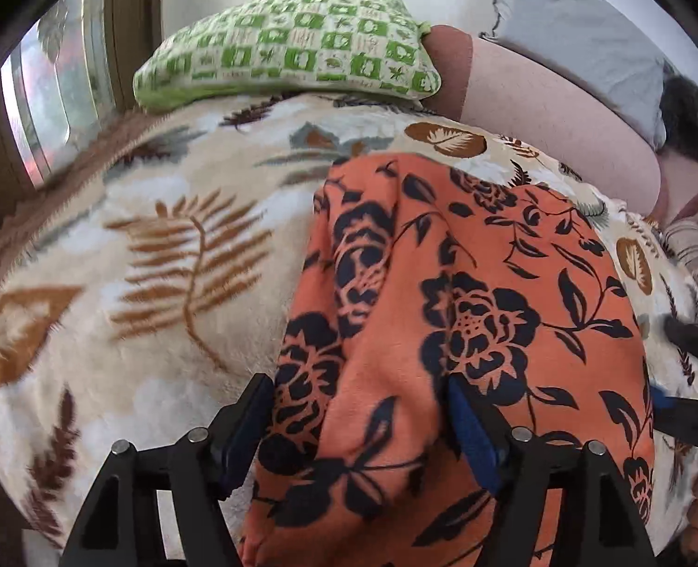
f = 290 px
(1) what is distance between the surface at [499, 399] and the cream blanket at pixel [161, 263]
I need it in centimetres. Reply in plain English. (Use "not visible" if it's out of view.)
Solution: Straight-line distance, the surface at [499, 399] to the cream blanket at pixel [161, 263]: 22 cm.
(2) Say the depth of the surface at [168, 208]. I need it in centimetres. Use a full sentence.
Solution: Seen from the camera, the surface at [168, 208] lies at a depth of 21 cm.
